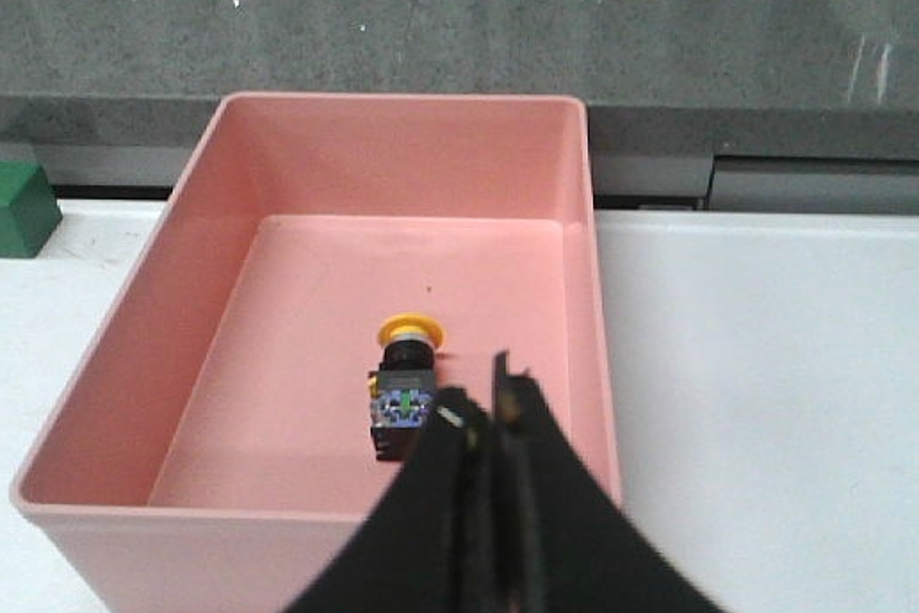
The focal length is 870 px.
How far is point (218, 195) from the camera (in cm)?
55.5
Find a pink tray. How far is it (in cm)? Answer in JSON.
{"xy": [202, 471], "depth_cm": 46.6}
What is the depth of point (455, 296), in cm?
56.8
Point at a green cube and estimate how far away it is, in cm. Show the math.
Position in the image: (0, 209)
Opposite edges: (1, 163), (1, 255)
Size in the image = 255 - 163 = 92 px
Physical size: about 6.4 cm
Distance from the camera = focal length * physical size / size in the image = 870 * 6.4 / 92 = 60.5 cm
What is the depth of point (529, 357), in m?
0.527
